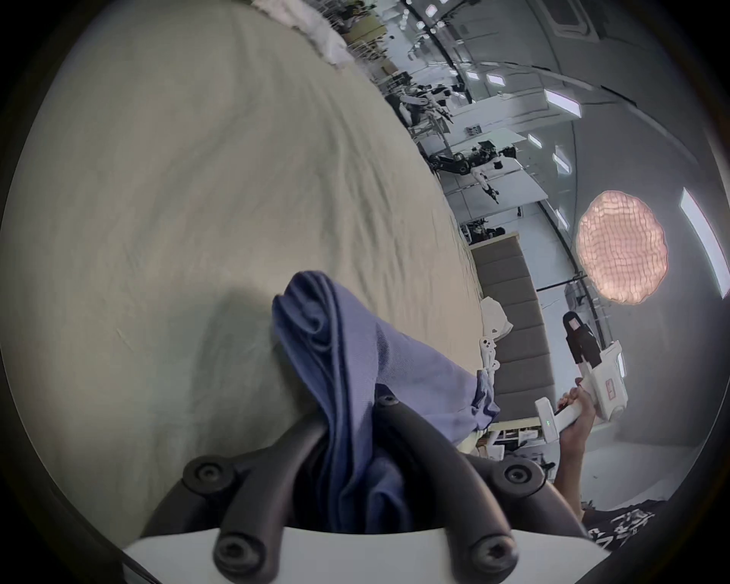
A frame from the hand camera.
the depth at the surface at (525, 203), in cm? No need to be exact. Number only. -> 219
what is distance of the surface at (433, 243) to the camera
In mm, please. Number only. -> 508
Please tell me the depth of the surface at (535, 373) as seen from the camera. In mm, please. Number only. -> 802
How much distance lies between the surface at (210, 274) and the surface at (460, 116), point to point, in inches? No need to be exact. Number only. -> 247
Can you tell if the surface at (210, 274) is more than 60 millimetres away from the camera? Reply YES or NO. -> YES.
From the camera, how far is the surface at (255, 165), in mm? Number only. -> 125
